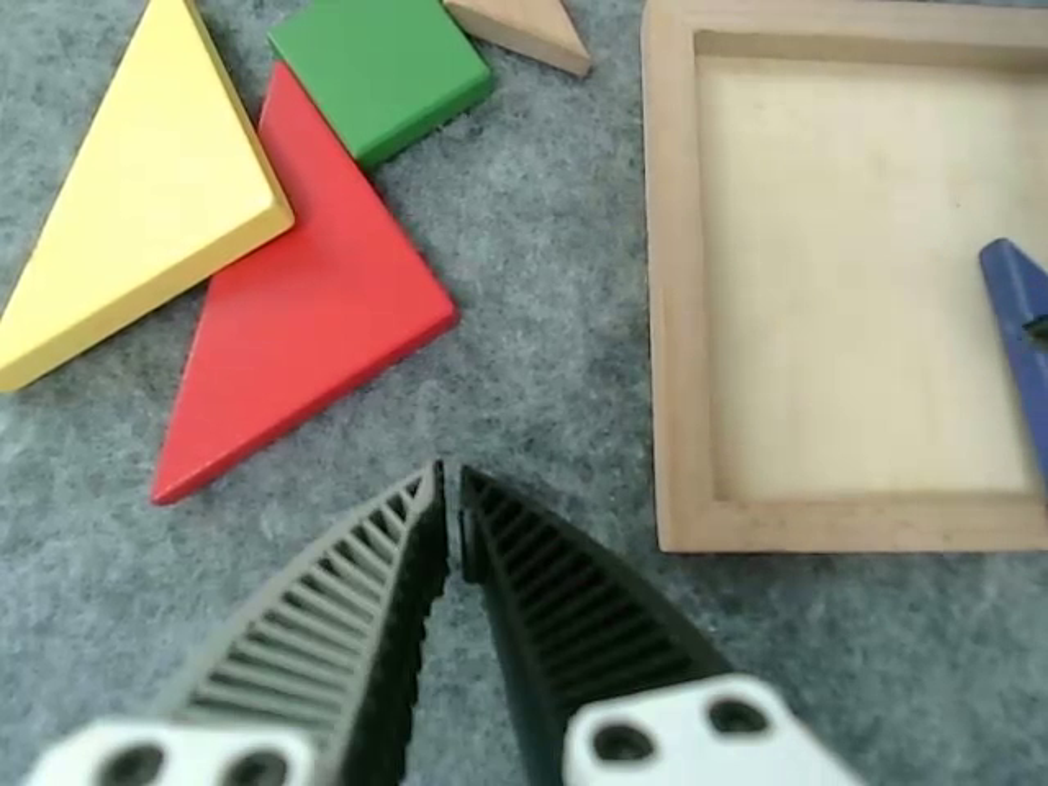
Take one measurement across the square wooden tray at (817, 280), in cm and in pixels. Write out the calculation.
Physical size ≈ 7.6 cm
Edge pixels: (649, 276), (983, 276)
Size in pixels = 983 - 649 = 334 px
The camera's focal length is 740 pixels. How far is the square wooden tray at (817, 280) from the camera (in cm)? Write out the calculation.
Distance from the camera = focal length · physical size / size in pixels = 740 · 7.6 / 334 = 16.8 cm
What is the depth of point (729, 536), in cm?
14.4
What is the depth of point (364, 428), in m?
0.150
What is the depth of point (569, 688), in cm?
8.4
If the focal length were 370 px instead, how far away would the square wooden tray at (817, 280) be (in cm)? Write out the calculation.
Distance from the camera = focal length · physical size / size in pixels = 370 · 7.6 / 334 = 8.4 cm
